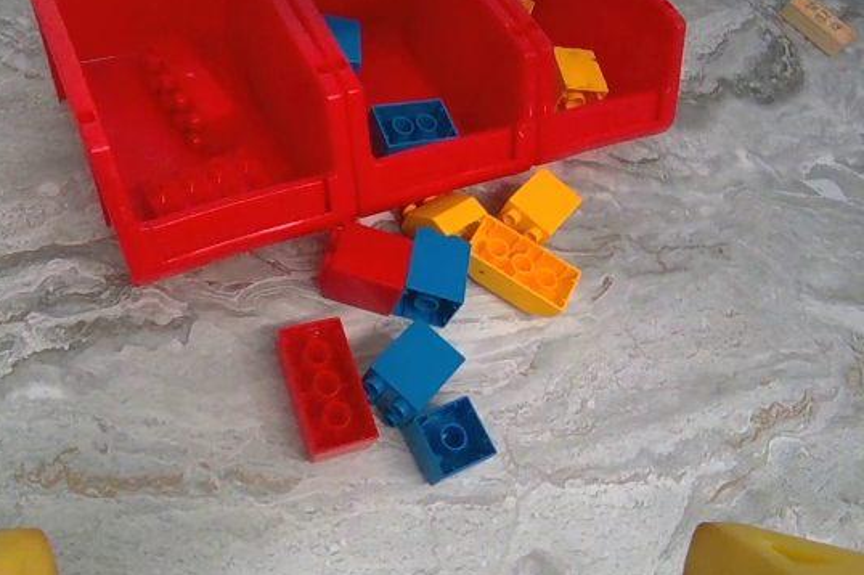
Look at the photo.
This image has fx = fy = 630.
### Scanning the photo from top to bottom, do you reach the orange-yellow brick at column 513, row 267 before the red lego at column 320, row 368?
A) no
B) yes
B

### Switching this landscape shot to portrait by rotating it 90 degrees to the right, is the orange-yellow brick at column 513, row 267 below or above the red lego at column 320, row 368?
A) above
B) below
B

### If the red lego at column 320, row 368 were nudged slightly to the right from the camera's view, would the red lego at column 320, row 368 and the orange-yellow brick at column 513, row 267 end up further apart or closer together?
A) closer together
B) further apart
A

